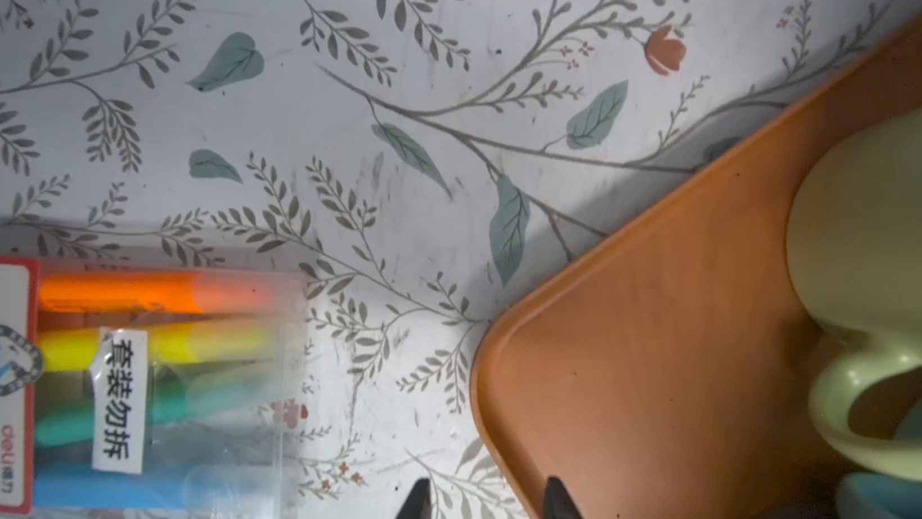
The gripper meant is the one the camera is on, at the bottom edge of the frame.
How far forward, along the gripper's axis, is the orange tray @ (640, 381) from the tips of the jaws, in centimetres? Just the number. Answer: 5.7
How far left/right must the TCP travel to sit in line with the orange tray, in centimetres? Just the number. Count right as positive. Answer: +6.3
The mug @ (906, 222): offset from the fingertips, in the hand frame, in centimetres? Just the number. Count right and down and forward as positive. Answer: (+12.8, -5.3, +4.6)
